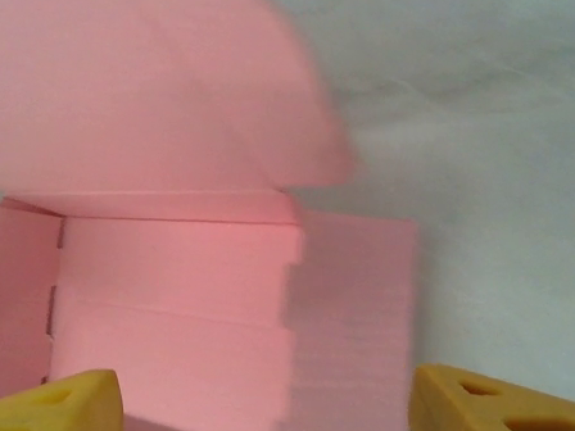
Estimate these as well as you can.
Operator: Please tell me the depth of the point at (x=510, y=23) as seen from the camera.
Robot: 181 millimetres
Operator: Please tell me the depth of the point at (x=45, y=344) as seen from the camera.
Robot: 249 millimetres
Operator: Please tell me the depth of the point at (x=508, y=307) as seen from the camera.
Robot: 171 millimetres
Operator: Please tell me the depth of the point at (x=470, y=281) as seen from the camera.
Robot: 176 millimetres
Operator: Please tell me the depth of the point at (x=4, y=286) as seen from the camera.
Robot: 235 millimetres
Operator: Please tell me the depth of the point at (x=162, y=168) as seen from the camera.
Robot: 164 millimetres
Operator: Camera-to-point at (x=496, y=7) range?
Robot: 183 millimetres
